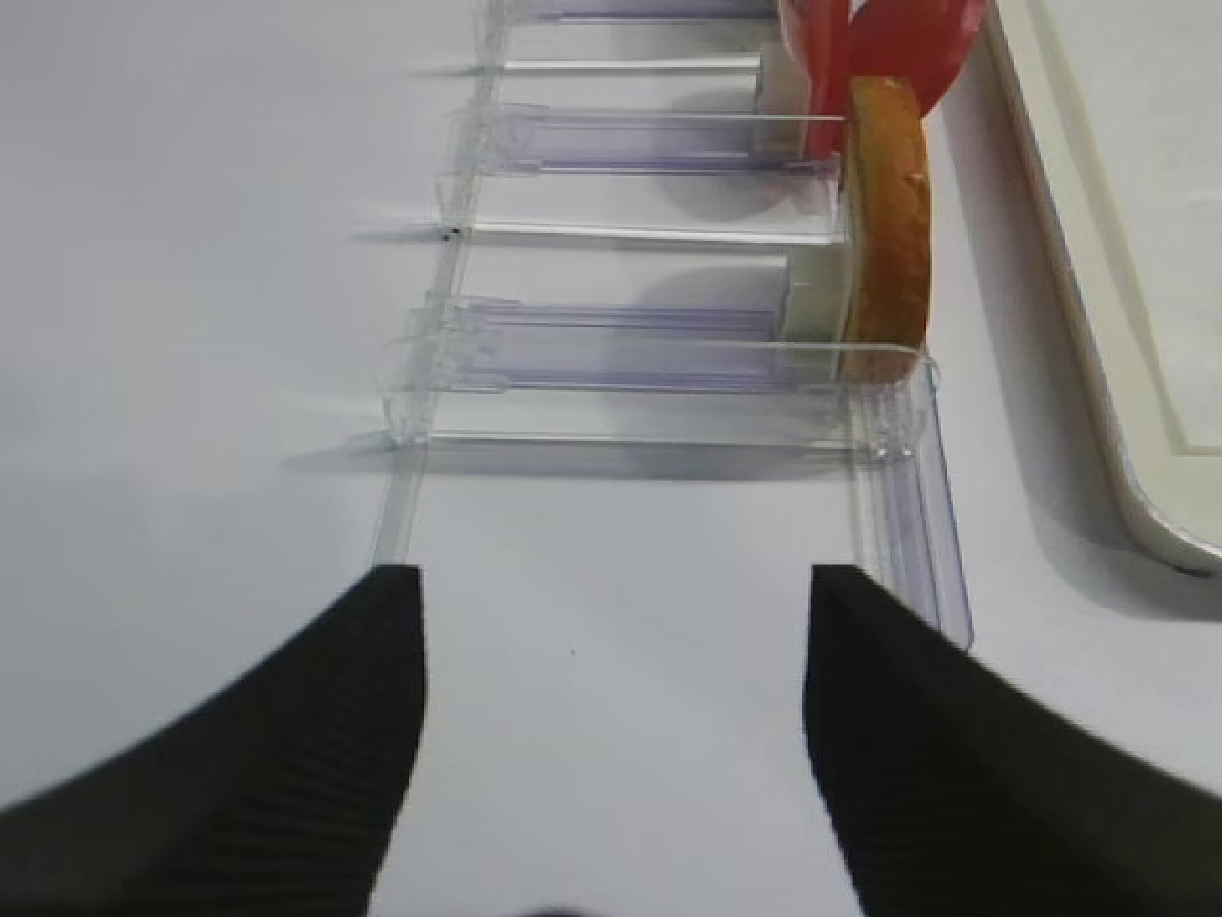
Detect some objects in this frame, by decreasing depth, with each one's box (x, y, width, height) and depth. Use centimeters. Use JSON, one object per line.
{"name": "red plastic object", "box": [848, 0, 141, 113], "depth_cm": 35.4}
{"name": "beige plastic tray", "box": [991, 0, 231, 573], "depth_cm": 30.7}

